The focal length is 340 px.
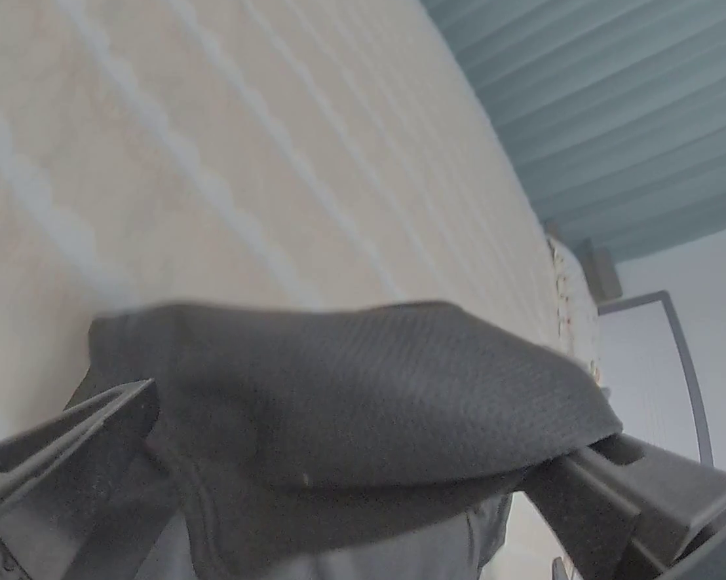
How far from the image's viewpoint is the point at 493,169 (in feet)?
2.624

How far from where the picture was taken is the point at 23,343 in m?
0.088

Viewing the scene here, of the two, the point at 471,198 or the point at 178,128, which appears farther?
the point at 471,198

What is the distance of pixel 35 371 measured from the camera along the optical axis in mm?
90

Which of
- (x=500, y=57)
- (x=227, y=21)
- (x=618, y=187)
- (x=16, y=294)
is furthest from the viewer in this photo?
(x=618, y=187)

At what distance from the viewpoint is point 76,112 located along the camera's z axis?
0.106 meters

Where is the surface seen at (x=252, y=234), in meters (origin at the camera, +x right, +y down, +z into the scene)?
(-0.062, -0.031, 0.183)

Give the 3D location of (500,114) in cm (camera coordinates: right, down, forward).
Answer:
(61.8, -72.1, 130.1)

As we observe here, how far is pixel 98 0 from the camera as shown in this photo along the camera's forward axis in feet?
0.357

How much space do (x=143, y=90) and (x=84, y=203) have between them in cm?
7.4

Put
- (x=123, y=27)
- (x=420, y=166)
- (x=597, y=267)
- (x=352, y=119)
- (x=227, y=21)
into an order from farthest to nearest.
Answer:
(x=597, y=267), (x=420, y=166), (x=352, y=119), (x=227, y=21), (x=123, y=27)

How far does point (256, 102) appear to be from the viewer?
20.1cm

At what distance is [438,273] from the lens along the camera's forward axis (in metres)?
0.370

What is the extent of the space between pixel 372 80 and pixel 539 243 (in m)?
0.960

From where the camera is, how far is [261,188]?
0.633ft

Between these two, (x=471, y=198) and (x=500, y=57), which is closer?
(x=471, y=198)

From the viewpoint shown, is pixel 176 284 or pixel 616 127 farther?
pixel 616 127

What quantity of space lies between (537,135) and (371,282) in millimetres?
1445

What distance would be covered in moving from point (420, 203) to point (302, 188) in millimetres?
190

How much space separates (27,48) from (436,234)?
0.394 metres

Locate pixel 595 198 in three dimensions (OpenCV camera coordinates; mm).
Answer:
(1106, -377, 1423)

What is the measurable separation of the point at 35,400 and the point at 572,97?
65.40 inches

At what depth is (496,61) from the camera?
1151mm
